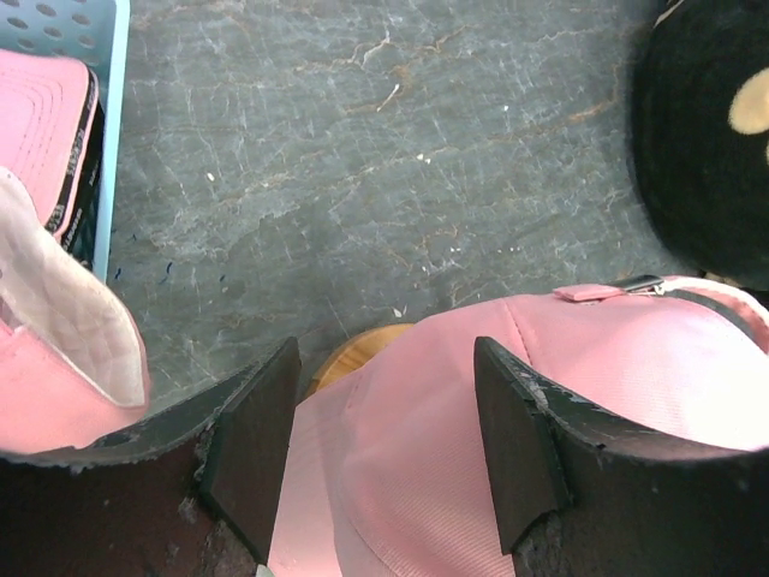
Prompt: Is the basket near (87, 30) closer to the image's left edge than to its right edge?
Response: yes

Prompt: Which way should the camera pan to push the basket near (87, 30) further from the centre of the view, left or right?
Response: right

